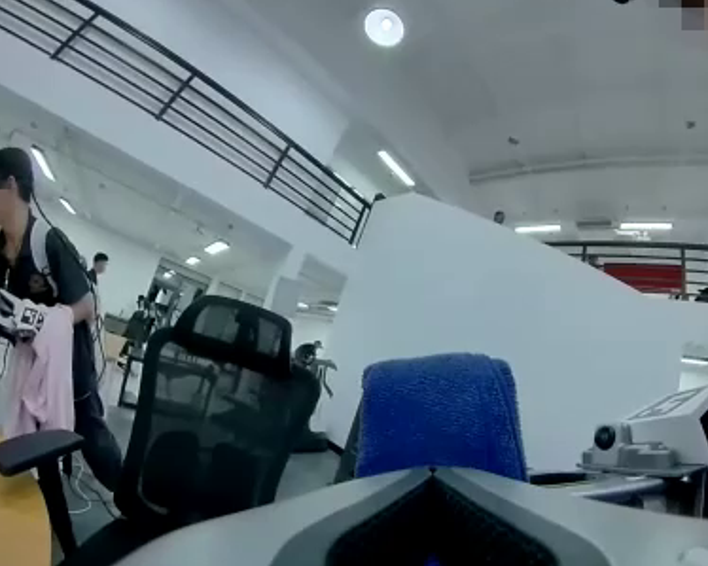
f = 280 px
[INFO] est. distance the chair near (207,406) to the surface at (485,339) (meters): 2.3
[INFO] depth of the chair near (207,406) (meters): 0.7
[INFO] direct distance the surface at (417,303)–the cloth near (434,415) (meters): 3.1
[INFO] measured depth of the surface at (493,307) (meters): 2.4
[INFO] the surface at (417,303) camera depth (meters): 3.1
